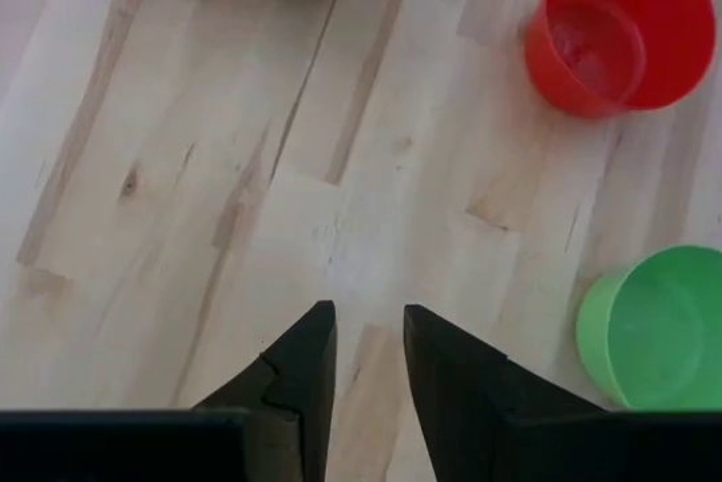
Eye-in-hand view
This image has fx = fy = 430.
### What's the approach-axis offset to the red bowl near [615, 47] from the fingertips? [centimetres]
Roughly 25.6 centimetres

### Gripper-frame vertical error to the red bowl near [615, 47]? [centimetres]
8.6 centimetres up

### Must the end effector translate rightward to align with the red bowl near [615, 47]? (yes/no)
Yes

